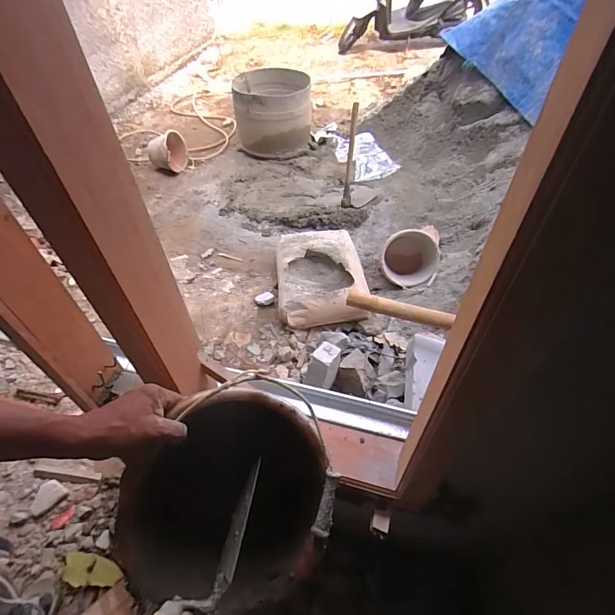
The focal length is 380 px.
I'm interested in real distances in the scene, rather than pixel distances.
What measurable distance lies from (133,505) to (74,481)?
103.4 cm

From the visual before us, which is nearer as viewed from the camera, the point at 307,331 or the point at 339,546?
the point at 339,546

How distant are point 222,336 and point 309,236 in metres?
0.70

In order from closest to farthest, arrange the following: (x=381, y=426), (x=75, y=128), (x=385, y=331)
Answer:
(x=75, y=128), (x=381, y=426), (x=385, y=331)

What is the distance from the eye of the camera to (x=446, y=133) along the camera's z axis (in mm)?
2438

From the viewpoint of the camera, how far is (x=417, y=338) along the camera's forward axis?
1.45 metres

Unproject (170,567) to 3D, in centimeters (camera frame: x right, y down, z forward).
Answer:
(-16.8, 32.0, 47.1)

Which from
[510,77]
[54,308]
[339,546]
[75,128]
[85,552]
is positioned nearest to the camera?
[75,128]

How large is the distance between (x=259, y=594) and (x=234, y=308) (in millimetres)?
1366

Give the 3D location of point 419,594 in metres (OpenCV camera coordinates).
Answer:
(0.273, 0.699, 0.934)

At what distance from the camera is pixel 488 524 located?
0.70 meters

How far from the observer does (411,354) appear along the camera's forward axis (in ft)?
4.64

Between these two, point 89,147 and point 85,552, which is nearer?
point 89,147

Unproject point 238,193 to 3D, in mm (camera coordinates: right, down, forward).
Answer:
(-493, -809, 2721)

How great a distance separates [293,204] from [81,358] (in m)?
2.12

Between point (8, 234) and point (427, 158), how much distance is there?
249.6 cm

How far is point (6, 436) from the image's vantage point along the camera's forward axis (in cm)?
36.5

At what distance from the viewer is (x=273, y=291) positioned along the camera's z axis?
1.95 m

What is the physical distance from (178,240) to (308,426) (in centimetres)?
205.0

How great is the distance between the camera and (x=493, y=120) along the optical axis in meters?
2.14

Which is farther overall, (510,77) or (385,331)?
(510,77)

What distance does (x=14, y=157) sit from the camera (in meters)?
0.34

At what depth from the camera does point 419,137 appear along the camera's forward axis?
2.60m
